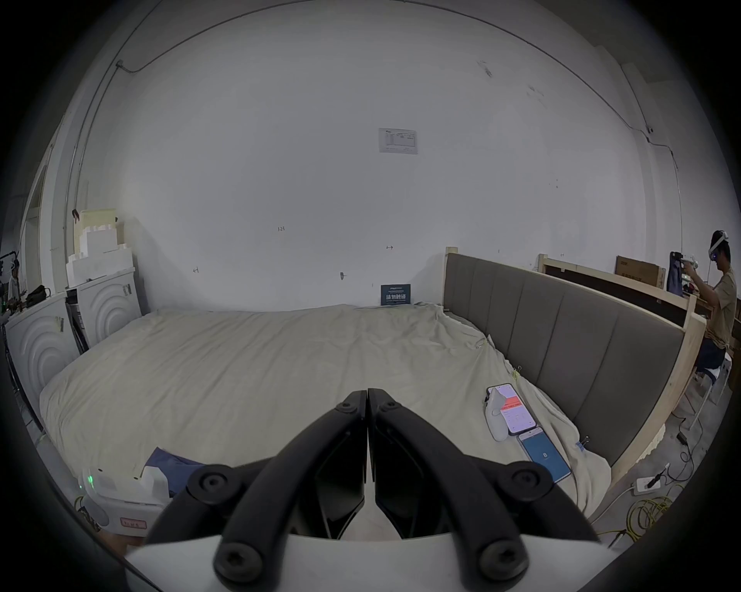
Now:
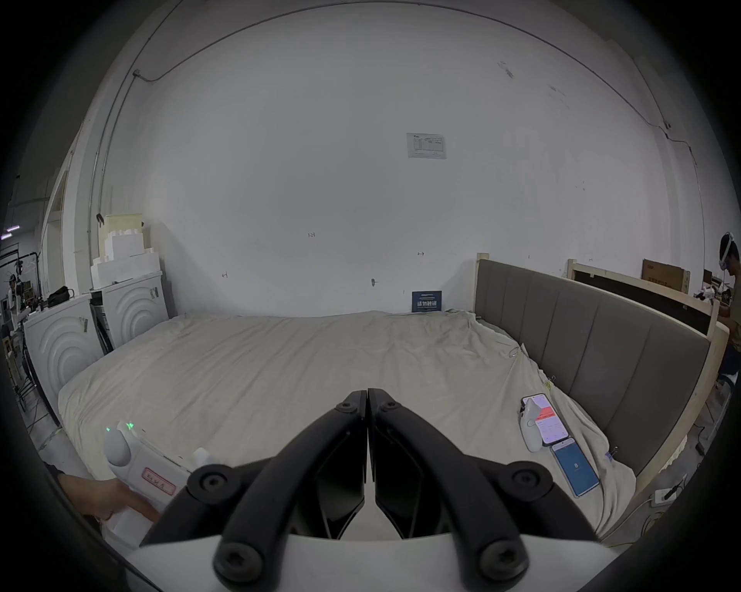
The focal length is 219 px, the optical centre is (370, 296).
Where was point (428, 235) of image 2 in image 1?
[397, 229]
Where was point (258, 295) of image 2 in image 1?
[228, 290]
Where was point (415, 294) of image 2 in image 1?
[384, 287]
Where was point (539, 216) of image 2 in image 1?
[510, 211]
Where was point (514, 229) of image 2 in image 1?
[484, 224]
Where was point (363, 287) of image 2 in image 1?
[331, 281]
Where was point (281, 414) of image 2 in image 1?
[248, 406]
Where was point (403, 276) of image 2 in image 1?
[371, 268]
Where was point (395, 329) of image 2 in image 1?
[362, 322]
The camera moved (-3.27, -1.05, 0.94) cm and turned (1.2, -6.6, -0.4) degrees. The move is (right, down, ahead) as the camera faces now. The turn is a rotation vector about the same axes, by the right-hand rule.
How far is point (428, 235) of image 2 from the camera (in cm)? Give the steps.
In image 1: (397, 229)
Lens distortion: small
With the camera's turn undone = (397, 229) rotated by (-1.2, 6.6, 0.4) degrees = (423, 233)
Parallax in x = 423 - 428 = -5 px, too small to triangulate
Estimated depth ≈ 116.5 cm
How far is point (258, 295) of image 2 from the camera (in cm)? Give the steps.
In image 1: (228, 290)
Lens distortion: too large to triangulate
Estimated depth ≈ 127.4 cm
